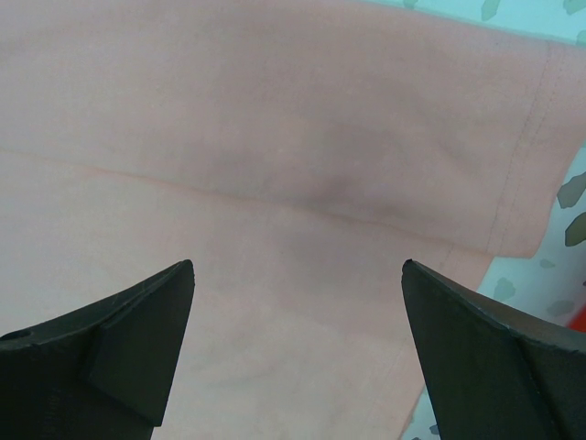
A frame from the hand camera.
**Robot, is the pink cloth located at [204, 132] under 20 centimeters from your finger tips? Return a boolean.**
true

